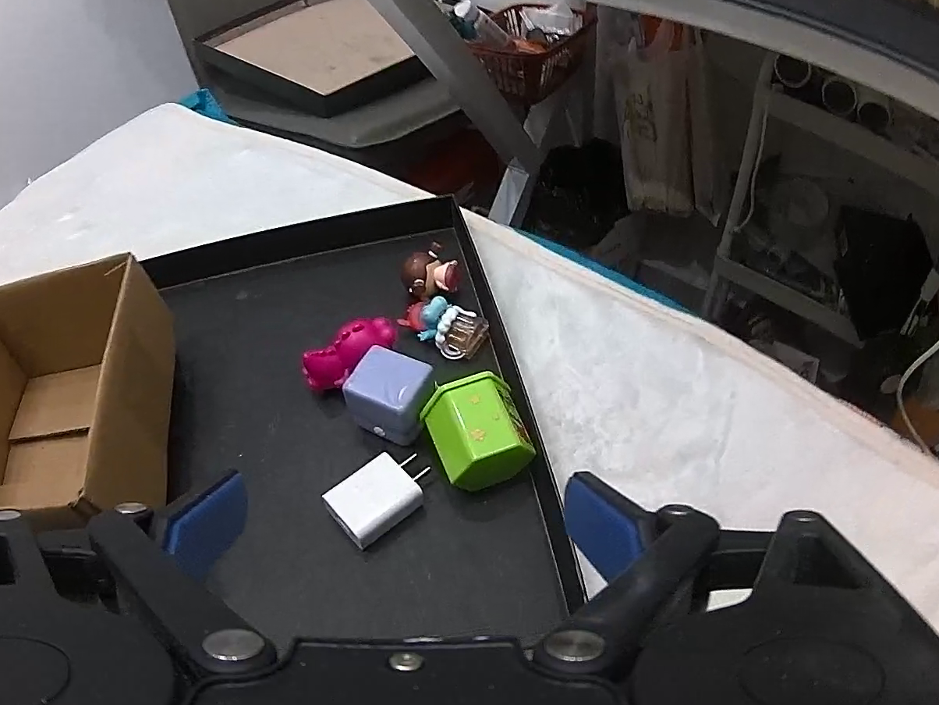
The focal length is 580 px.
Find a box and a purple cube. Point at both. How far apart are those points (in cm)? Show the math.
Box: pixel (469, 416), depth ≈ 30.4 cm
Purple cube: pixel (388, 391), depth ≈ 32.6 cm
Gap in the image plane ≈ 4.5 cm
Depth gap = 32.6 - 30.4 = 2.2 cm
Distance = √(gap in the image plane² + depth gap²) = √(4.5² + 2.2²) = 5.0 cm
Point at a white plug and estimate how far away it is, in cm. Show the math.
Pixel: (370, 500)
Opposite edges: (339, 524), (407, 473)
Apparent size = √((407 - 339)² + (524 - 473)²) = 85 px
Real size ≈ 4.7 cm
Depth = focal length · real size / apparent size = 580 · 4.7 / 85 = 32.1 cm
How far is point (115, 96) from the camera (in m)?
1.500
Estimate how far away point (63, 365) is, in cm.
40.5
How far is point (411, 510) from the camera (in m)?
0.313
